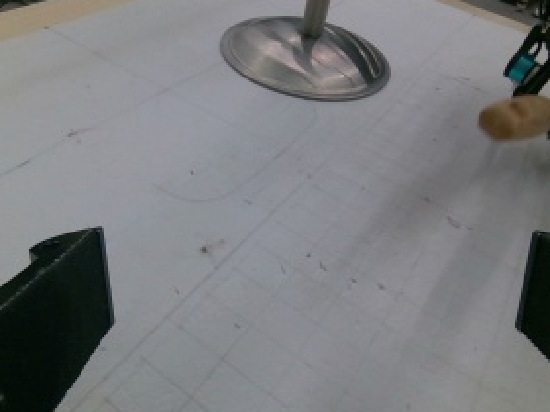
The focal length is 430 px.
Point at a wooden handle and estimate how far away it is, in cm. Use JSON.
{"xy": [521, 118], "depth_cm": 24.8}
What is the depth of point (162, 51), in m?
0.350
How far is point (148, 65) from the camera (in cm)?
33.1
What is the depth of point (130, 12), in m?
0.394
